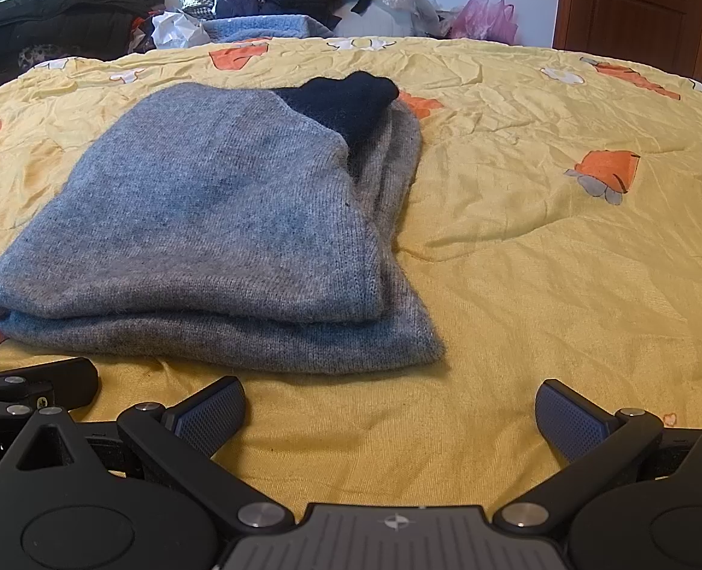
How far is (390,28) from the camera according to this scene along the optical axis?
1626 millimetres

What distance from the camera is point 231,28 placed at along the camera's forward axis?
87.2 centimetres

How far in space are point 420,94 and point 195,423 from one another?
38.0cm

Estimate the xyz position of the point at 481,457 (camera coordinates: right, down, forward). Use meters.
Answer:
(0.039, 0.053, 0.126)

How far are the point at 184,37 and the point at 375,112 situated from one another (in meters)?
0.784

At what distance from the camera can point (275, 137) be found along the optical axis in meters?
0.228

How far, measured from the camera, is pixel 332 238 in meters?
0.155

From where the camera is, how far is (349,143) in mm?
223

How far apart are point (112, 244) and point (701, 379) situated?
0.260 m

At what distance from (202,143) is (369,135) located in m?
0.094

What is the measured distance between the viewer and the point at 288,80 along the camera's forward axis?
1.497ft

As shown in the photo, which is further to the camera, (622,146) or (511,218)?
(622,146)

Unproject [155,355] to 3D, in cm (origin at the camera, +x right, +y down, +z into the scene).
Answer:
(-7.6, 2.7, 16.0)

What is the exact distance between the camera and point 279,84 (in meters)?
0.447

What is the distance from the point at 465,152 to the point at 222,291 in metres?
0.207

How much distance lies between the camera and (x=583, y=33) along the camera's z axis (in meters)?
1.787

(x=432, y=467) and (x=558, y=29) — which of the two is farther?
(x=558, y=29)

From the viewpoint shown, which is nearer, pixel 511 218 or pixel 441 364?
pixel 441 364

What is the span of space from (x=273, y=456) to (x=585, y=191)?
0.225m

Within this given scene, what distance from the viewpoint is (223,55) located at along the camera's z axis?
539 millimetres

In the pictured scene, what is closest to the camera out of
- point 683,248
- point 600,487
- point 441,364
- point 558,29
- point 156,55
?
point 600,487

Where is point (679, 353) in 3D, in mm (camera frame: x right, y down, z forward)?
(129, 28, 142)

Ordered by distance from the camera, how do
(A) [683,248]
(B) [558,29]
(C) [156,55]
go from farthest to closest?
(B) [558,29] > (C) [156,55] > (A) [683,248]
